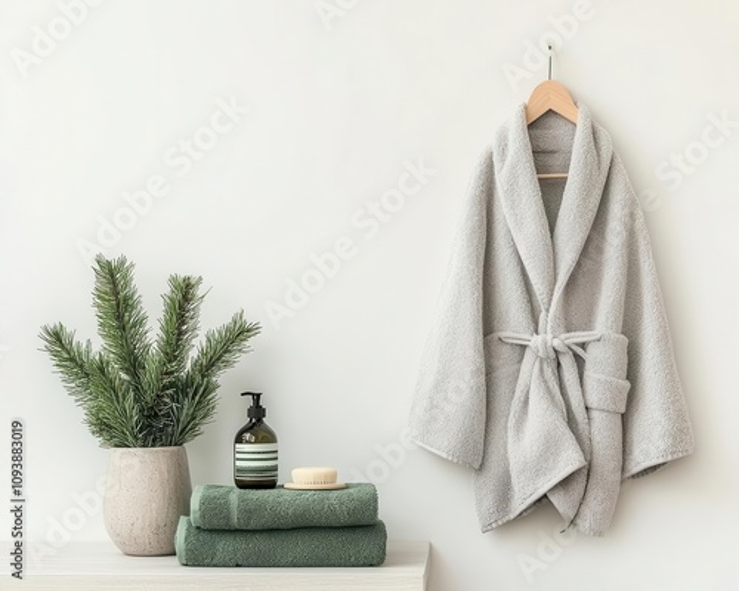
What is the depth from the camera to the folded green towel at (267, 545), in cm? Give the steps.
Opposite edges: (175, 541), (386, 541)
Physical span across the view: about 30.2 cm
Apparent span = 386 - 175 = 211 px
Focal length: about 1090 px
Distance from the camera = focal length * physical span / apparent span = 1090 * 30.2 / 211 = 156.0 cm
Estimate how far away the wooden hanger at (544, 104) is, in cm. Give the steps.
Opposite edges: (551, 44), (551, 179)
Physical span across the view: about 22.1 cm
Apparent span = 179 - 44 = 135 px
Distance from the camera = focal length * physical span / apparent span = 1090 * 22.1 / 135 = 178.4 cm
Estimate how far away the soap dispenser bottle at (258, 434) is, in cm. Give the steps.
Opposite edges: (256, 392), (255, 488)
Physical span across the view: about 14.7 cm
Apparent span = sqrt((256 - 255)^2 + (488 - 392)^2) = 96 px
Distance from the camera = focal length * physical span / apparent span = 1090 * 14.7 / 96 = 166.9 cm
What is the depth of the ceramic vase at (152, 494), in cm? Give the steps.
Opposite edges: (147, 448), (147, 556)
Physical span across the view: about 16.4 cm
Apparent span = 556 - 448 = 108 px
Distance from the camera = focal length * physical span / apparent span = 1090 * 16.4 / 108 = 165.5 cm
